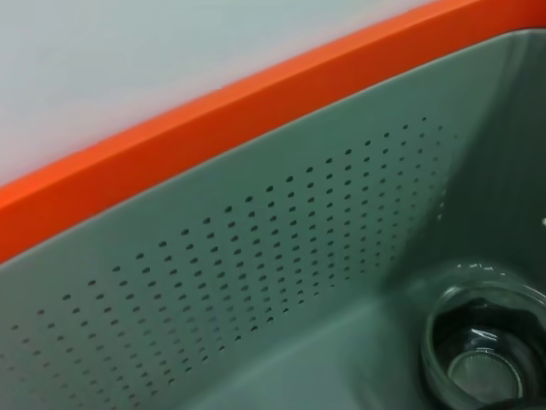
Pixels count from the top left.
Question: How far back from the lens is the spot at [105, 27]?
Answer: About 7.1 in

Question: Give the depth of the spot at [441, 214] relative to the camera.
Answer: About 13.3 in

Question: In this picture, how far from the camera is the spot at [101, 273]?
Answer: About 9.0 in

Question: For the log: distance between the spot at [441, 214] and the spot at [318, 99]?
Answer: About 5.5 in

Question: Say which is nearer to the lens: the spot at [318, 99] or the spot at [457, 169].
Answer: The spot at [318, 99]

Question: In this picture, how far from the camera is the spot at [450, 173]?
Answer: About 12.3 in

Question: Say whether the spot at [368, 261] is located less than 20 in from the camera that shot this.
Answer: Yes

